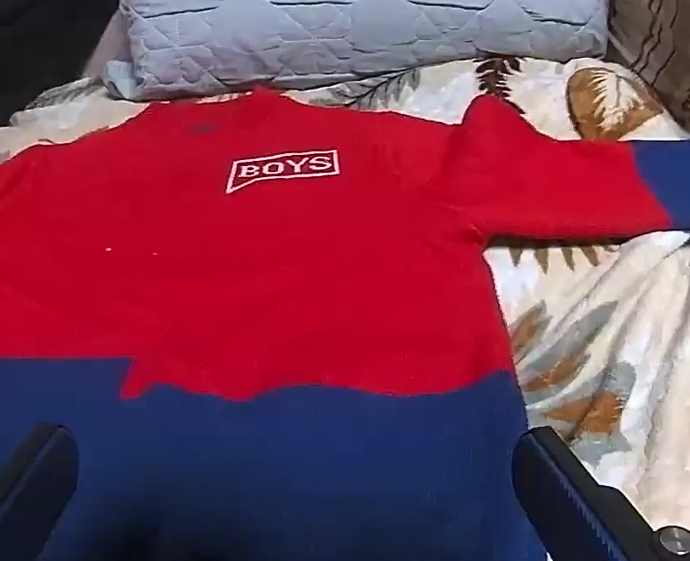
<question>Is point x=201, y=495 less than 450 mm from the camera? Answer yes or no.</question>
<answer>Yes.</answer>
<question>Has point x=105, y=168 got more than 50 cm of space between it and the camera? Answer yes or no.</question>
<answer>No.</answer>
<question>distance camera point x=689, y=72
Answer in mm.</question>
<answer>It's roughly 445 mm from the lens.</answer>
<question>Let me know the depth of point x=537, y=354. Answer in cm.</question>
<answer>25.9 cm.</answer>
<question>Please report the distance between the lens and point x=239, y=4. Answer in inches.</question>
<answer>Point x=239, y=4 sits about 18.1 in away.</answer>
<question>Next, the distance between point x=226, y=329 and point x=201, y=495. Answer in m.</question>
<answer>Best guess: 0.102 m.</answer>
